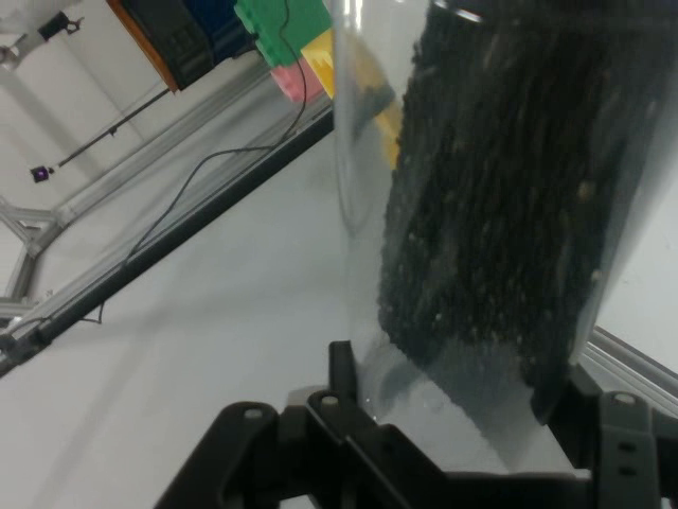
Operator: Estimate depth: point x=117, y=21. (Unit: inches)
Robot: 120.2 in
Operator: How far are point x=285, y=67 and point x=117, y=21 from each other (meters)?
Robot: 1.186 m
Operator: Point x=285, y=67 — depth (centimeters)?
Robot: 234.1 cm
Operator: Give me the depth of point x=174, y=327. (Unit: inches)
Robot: 62.5 in
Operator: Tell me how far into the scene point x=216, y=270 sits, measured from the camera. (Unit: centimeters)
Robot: 170.9 cm
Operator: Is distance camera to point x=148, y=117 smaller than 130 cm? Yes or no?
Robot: no
